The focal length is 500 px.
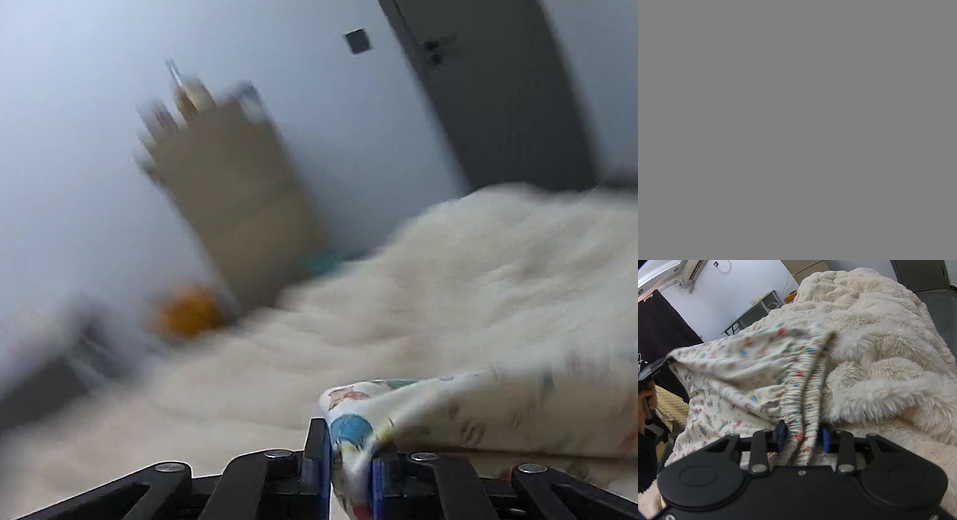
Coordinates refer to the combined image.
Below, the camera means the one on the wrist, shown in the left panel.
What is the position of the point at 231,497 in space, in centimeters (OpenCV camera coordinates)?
(-1.6, 4.0, 7.8)

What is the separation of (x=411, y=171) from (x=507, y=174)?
499mm

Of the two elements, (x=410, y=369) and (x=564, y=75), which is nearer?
(x=410, y=369)

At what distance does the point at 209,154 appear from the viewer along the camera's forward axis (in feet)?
4.85

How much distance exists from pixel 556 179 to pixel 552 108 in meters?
0.37

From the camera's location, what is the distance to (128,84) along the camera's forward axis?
1.80 metres

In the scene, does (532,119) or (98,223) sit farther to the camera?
(532,119)

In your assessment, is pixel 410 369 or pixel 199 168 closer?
pixel 410 369

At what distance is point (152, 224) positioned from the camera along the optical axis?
74.10 inches

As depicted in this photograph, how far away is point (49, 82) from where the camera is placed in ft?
5.63

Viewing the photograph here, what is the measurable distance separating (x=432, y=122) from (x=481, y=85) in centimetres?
33.4

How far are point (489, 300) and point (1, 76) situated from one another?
6.734 feet

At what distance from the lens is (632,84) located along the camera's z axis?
193.8 centimetres

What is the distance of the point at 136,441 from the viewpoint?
34.20 inches

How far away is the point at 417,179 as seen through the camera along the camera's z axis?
84.21 inches

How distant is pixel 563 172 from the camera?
231.4 cm

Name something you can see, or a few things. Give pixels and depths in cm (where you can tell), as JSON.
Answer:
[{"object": "printed garment", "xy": [531, 410]}, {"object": "tall cardboard box", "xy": [238, 192], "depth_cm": 151.1}, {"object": "grey door", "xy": [450, 12], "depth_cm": 209.6}, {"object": "fleece blanket", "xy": [497, 270], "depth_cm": 56.6}]

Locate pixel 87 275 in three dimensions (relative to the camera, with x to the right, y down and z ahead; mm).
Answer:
(-918, 41, 1832)
